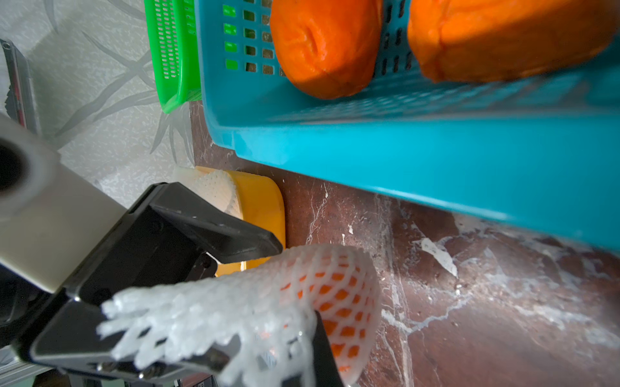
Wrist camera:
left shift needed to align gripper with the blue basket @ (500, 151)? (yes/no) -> no
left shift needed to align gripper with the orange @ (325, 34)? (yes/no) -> no
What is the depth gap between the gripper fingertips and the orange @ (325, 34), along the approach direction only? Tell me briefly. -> Something like 3.1 in.
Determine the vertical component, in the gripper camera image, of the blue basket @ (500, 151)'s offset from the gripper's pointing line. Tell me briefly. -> Target offset 3.1 in up.
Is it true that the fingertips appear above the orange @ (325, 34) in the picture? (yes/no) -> No.
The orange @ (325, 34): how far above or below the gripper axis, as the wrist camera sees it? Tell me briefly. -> Shift 4.2 in up to line up.
